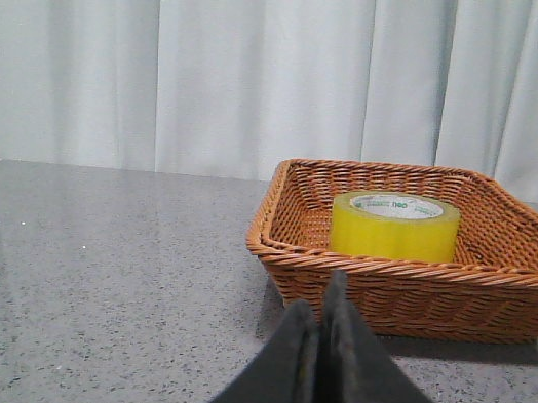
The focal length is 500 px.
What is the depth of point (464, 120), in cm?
75.8
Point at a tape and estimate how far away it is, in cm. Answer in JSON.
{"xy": [388, 225], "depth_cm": 39.5}
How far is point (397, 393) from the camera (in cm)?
7.5
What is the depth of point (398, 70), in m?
0.74
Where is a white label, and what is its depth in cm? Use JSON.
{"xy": [385, 205], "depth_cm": 48.3}
